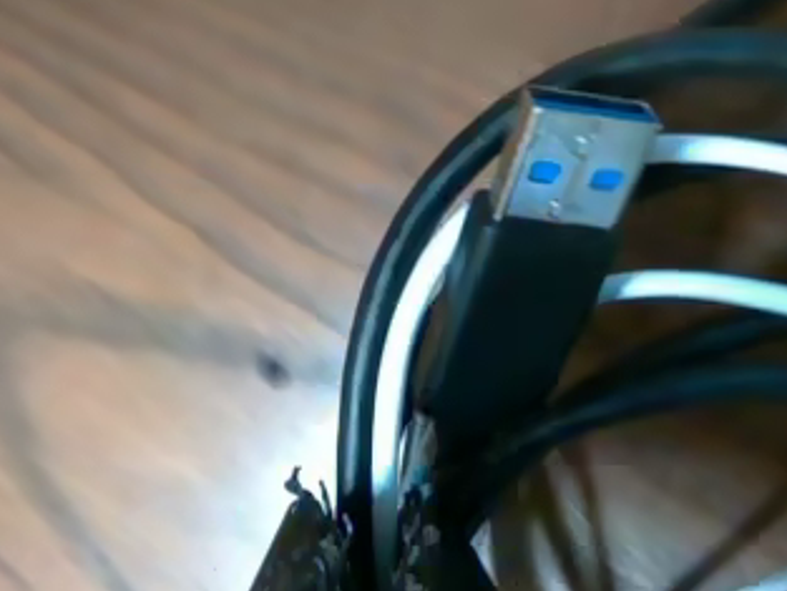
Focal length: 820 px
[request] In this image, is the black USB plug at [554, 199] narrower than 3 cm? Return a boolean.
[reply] True
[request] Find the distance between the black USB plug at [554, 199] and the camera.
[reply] 85 mm.
